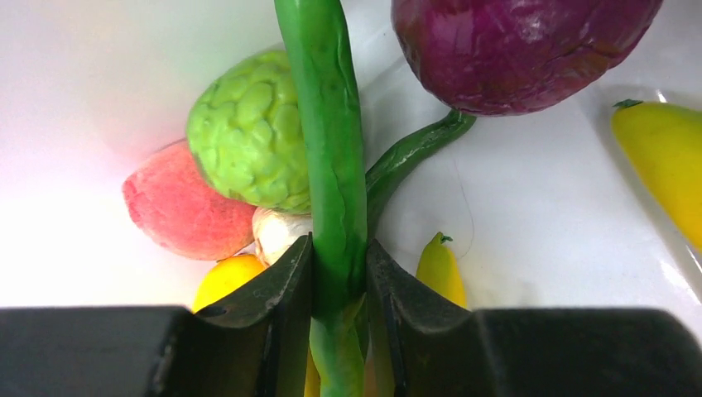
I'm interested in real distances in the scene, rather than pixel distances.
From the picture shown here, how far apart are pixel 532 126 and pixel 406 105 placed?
0.172 feet

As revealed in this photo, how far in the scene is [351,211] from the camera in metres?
0.120

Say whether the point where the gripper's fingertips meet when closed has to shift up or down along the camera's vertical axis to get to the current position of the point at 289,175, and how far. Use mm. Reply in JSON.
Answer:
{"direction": "up", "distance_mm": 29}

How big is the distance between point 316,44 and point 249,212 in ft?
0.370

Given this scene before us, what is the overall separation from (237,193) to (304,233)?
40 mm

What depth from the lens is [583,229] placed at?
13.3 cm

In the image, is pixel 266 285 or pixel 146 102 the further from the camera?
pixel 146 102

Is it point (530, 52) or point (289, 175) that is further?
point (289, 175)

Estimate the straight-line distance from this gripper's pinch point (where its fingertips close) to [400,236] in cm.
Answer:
4.0

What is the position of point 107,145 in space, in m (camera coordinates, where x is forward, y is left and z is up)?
(0.172, 0.116, 0.027)

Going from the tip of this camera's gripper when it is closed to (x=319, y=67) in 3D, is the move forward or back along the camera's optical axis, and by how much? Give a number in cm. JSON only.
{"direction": "back", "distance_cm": 4.8}

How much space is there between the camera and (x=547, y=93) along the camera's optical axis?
0.102 meters

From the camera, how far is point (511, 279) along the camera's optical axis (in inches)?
5.94

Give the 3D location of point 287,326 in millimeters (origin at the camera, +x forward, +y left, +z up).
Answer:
(83, 13, -29)

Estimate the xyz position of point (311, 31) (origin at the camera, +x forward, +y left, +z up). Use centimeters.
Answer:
(9.7, 0.9, 4.7)

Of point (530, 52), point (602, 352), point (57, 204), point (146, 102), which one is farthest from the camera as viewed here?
point (57, 204)

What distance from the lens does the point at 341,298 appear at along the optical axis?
0.129 m

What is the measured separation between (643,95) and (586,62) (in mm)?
37

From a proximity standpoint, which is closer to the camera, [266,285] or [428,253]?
[266,285]

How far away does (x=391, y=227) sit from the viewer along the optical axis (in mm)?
178

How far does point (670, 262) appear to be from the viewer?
0.120 m

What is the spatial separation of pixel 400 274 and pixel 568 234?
0.258 feet

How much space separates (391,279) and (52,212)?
0.622 feet

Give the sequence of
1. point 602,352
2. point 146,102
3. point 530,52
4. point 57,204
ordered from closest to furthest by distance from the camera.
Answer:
point 602,352
point 530,52
point 146,102
point 57,204

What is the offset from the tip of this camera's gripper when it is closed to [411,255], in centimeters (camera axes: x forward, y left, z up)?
(2.5, -3.4, -0.7)

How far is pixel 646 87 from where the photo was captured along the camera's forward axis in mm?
112

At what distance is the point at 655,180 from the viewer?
104 millimetres
